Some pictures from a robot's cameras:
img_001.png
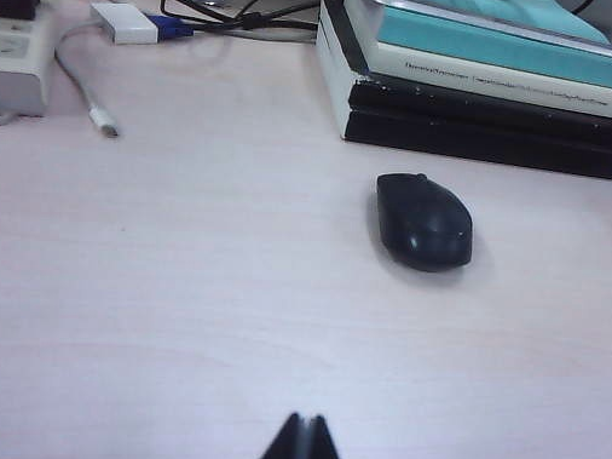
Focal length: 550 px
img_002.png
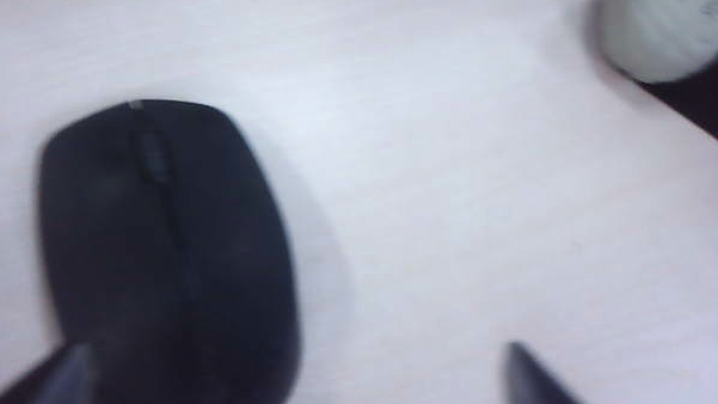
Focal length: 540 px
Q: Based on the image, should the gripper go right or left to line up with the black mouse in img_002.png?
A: Left
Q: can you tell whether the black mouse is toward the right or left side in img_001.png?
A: Right
